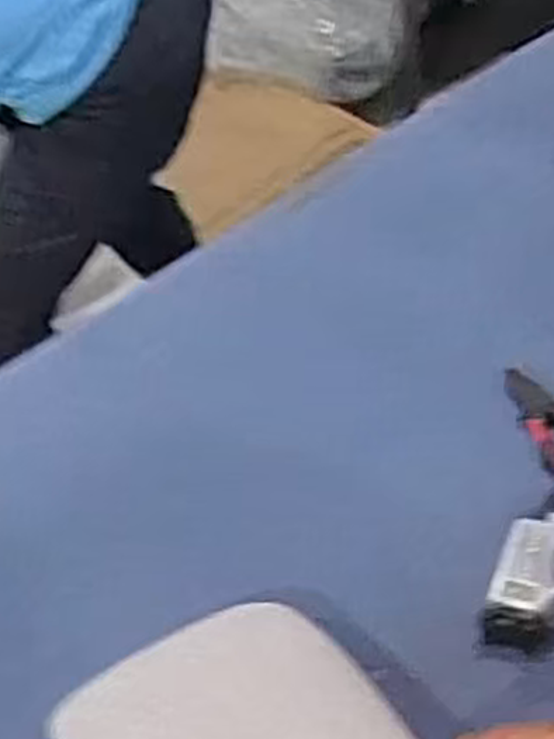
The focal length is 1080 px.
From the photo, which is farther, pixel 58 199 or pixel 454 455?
pixel 58 199

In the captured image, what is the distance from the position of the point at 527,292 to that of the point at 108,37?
24.59 inches

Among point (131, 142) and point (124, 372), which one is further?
point (131, 142)

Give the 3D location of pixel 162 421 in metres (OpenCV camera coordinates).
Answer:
(-0.098, 0.047, 0.961)

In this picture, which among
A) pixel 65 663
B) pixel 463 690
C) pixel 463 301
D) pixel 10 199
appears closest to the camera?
pixel 463 690

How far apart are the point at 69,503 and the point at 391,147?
517 mm

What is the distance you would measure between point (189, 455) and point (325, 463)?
0.118m

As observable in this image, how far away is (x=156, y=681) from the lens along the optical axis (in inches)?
28.60

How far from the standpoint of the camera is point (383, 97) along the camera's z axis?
2.509 m

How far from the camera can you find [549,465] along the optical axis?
0.839 m

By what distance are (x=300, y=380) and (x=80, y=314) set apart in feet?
2.749

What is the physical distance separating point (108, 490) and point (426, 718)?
0.339 m

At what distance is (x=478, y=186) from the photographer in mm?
1086

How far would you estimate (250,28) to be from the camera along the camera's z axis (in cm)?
247.8

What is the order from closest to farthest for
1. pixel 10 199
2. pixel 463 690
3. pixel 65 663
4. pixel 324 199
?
pixel 463 690 → pixel 65 663 → pixel 324 199 → pixel 10 199

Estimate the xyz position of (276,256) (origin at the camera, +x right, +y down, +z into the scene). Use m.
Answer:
(0.002, -0.105, 1.056)

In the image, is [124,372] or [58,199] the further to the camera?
[58,199]

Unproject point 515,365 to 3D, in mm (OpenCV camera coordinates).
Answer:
(204, -4, 913)

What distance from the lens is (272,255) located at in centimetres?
106.2

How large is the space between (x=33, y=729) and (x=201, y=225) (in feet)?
4.522

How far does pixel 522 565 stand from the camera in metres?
0.756

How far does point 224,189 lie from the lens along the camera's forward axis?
86.24 inches

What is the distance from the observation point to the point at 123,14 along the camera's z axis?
4.368 feet
